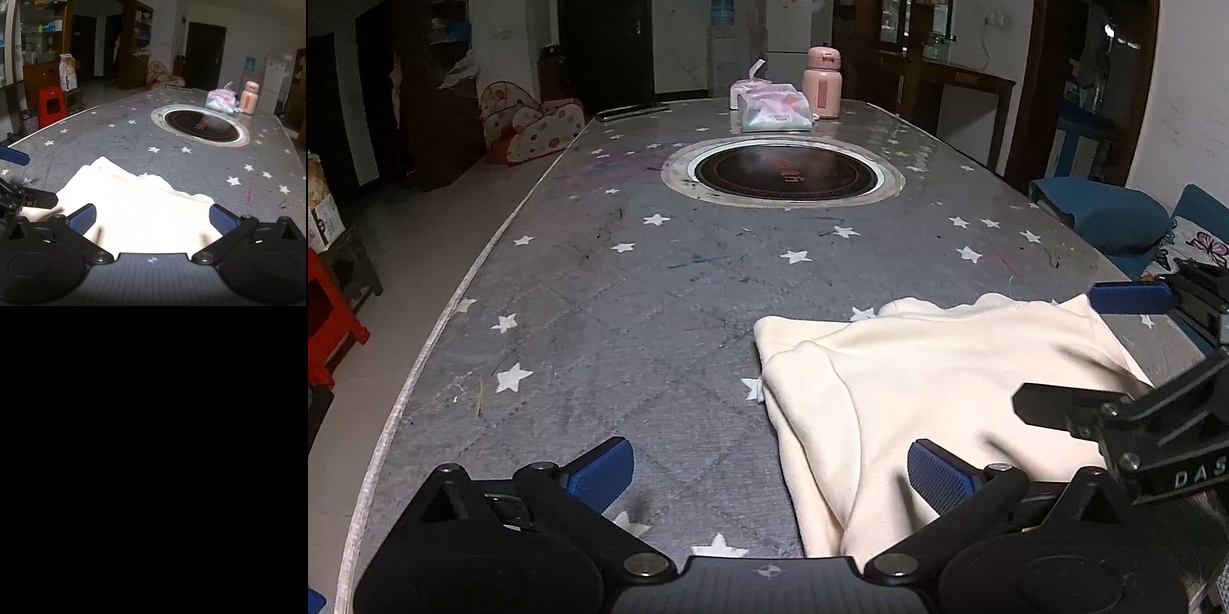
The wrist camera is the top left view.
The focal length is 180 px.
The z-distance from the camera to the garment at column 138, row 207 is 0.20 m.
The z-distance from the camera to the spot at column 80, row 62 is 4.14 m.
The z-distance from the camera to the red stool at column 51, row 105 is 1.74 m.
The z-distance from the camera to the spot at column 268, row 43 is 3.13 m.
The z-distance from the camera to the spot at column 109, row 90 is 3.59 m.
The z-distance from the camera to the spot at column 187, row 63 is 4.30 m.
